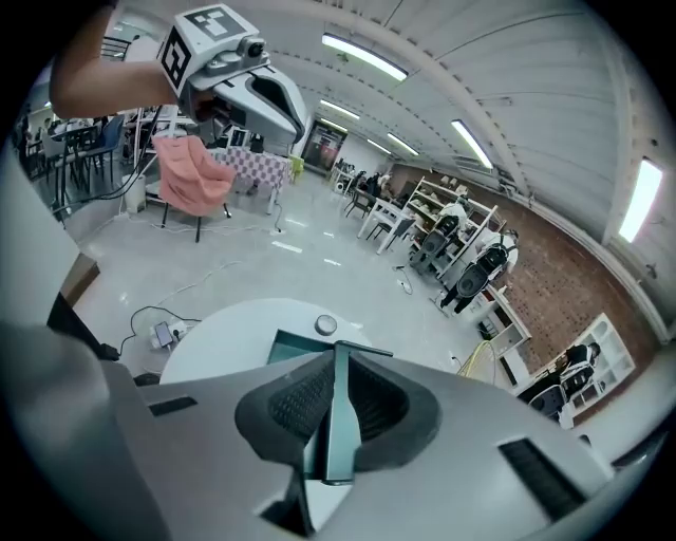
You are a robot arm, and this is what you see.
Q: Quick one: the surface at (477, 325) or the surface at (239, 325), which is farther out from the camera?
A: the surface at (477, 325)
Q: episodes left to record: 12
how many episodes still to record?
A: 12 episodes
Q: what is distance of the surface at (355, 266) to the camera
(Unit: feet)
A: 7.5ft
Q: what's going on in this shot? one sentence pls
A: A gripper holds a teal object over a round white table in a busy room, with a second hand-held gripper at upper left and people in the background.
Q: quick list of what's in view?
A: grippers, teal object, round white table, pink chair, shelves, people, ceiling lights, cables
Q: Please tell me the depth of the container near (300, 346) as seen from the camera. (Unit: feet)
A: 1.1ft
